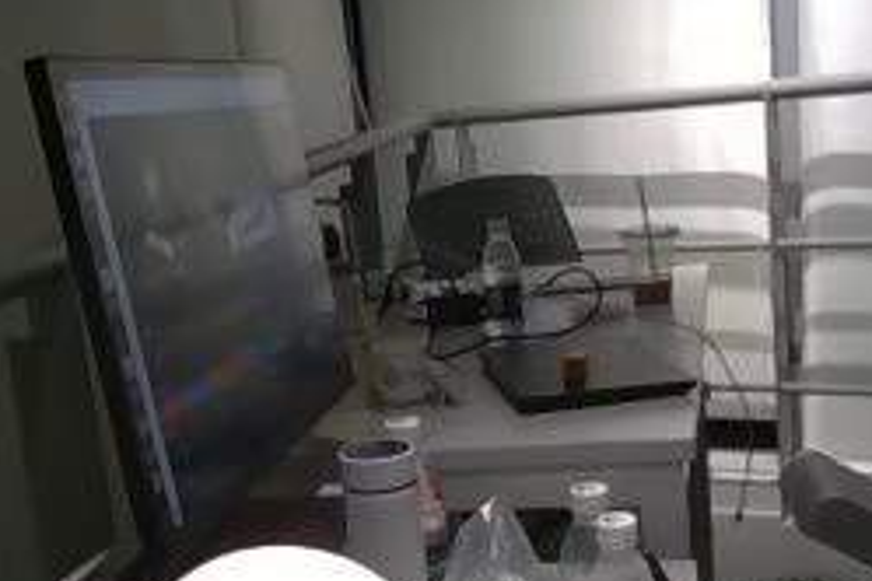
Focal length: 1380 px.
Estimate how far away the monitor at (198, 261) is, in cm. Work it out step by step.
Actual size ≈ 35.2 cm
Edge pixels: (153, 63), (250, 489)
Apparent size = √((250 − 153)² + (489 − 63)²) = 437 px
Distance = focal length × actual size / apparent size = 1380 × 35.2 / 437 = 111.2 cm
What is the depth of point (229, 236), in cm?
119.9
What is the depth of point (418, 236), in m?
2.653
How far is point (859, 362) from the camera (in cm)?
299.5
